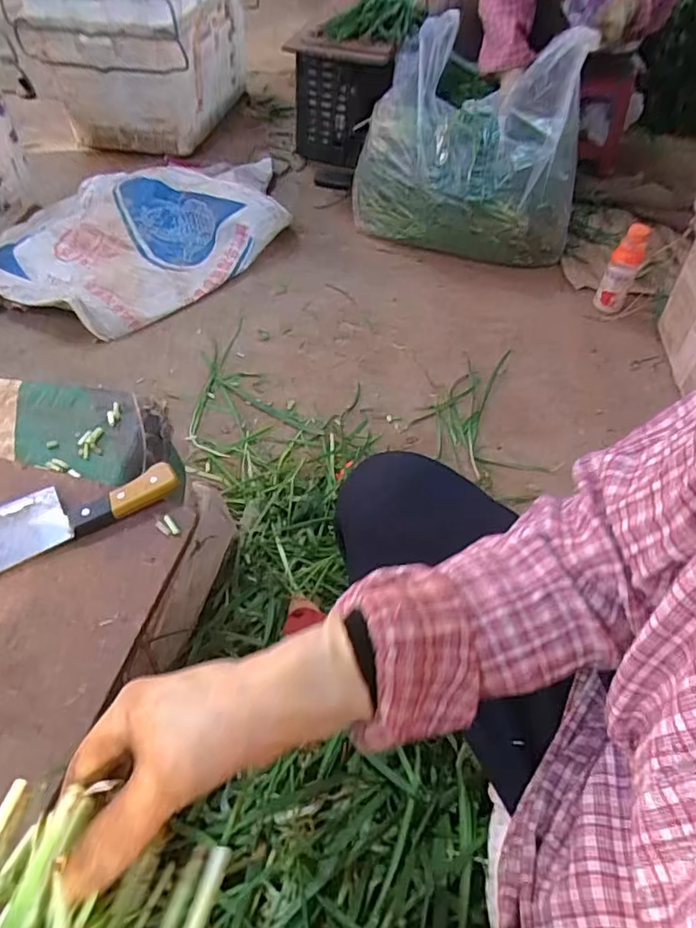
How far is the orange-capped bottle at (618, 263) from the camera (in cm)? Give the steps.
Edges: (644, 223), (601, 312)
Physical size ≈ 21.6 cm
Size in pixels = √((644 - 601)² + (312 - 223)²) = 99 px
Focal length ≈ 560 px
Distance from the camera = focal length · physical size / size in pixels = 560 · 21.6 / 99 = 122.2 cm
